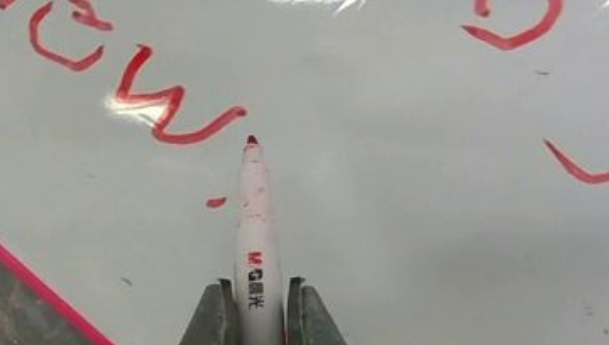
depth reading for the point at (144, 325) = 278 millimeters
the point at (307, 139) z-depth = 231 millimeters
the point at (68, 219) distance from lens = 262 millimeters
